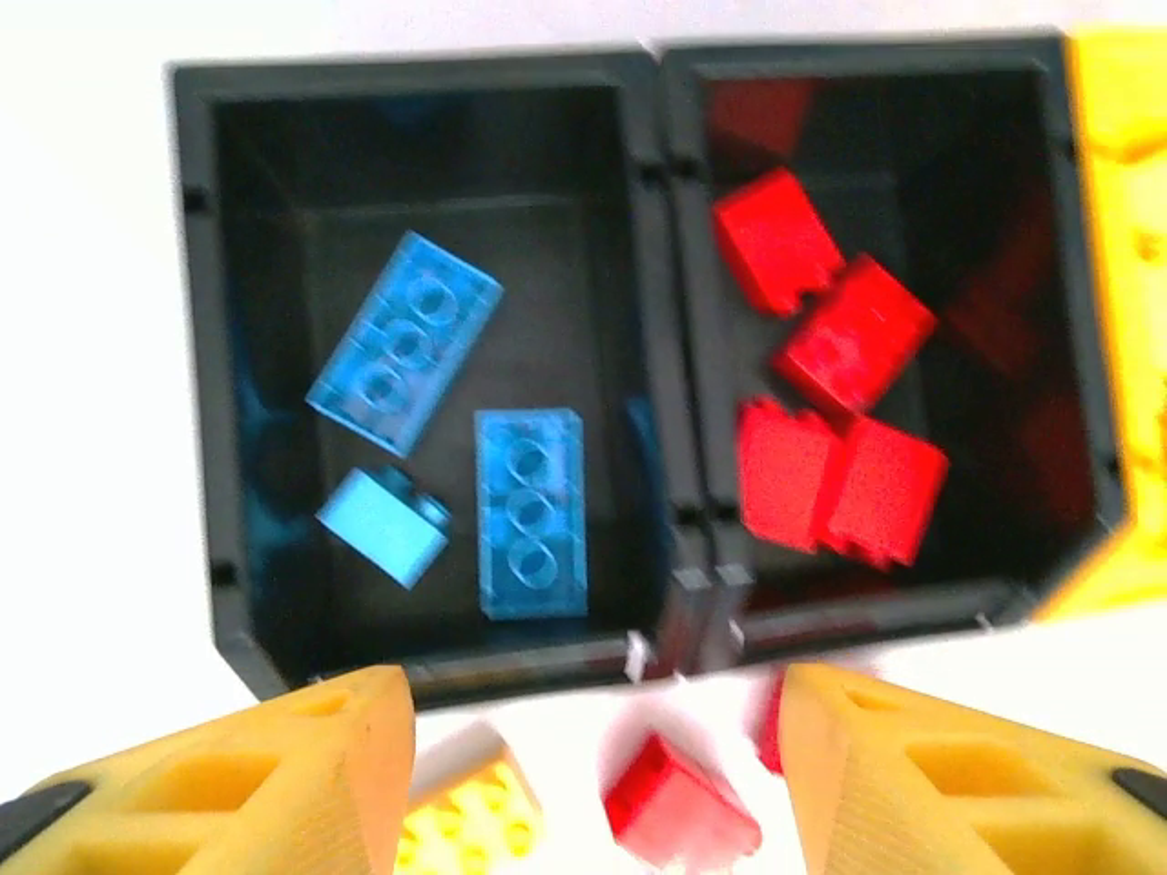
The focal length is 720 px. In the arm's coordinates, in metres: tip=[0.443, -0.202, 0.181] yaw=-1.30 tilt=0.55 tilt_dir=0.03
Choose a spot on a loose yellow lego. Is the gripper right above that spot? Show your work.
Loose yellow lego: pixel (465, 824)
Going straight down, the gripper lands at: (533, 583)
Error right in the picture ≈ -0.021 m
Error up in the picture ≈ -0.077 m
Picture right, in the arm's axes = (cos(yaw), sin(yaw)) = (cos(-1.30), sin(-1.30)) = (0.267, -0.964)
Picture up, in the arm's axes = (-sin(yaw), cos(yaw)) = (0.964, 0.267)
Move = error right · picture right + error up · picture up = -0.021 · (0.267, -0.964) + (-0.077) · (0.964, 0.267) = (-0.080, 0.000) m
Target = tip + move = (0.443, -0.202) + (-0.080, 0.000) = (0.363, -0.202) m
Distance to move = √((-0.080)² + 0.000²) = 0.080 m
Lined up (within 0.02 m)? 0.080 ≥ 0.02, so no
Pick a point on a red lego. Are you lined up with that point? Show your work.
Red lego: pixel (679, 802)
Going straight down, the gripper lands at: (533, 583)
Error right in the picture ≈ 0.046 m
Error up in the picture ≈ -0.069 m
Picture right, in the arm's axes = (cos(yaw), sin(yaw)) = (cos(-1.30), sin(-1.30)) = (0.267, -0.964)
Picture up, in the arm's axes = (-sin(yaw), cos(yaw)) = (0.964, 0.267)
Move = error right · picture right + error up · picture up = 0.046 · (0.267, -0.964) + (-0.069) · (0.964, 0.267) = (-0.054, -0.063) m
Target = tip + move = (0.443, -0.202) + (-0.054, -0.063) = (0.389, -0.265) m
Distance to move = √((-0.054)² + (-0.063)²) = 0.083 m
Lined up (within 0.02 m)? 0.083 ≥ 0.02, so no
